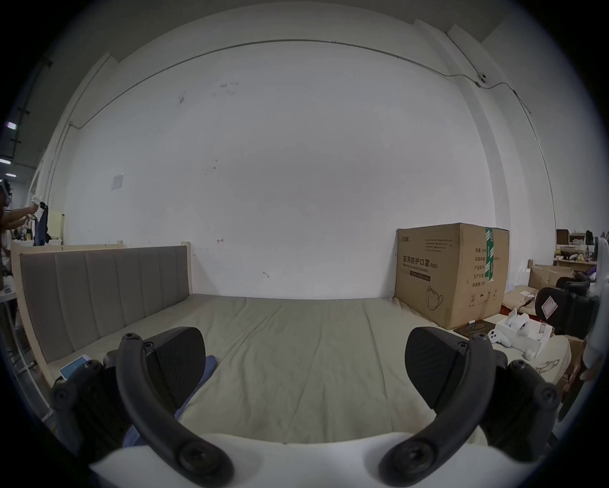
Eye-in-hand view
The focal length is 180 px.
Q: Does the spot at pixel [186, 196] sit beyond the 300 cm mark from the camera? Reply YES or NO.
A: NO
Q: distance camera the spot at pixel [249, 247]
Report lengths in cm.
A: Estimated at 118.5 cm.
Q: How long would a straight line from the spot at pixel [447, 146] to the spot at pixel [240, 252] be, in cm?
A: approx 208.3 cm
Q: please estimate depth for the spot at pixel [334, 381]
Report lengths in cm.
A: About 40.8 cm.
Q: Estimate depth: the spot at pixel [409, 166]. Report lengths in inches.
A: 47.4 in.
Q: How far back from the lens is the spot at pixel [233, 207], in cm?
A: Approximately 117.7 cm.
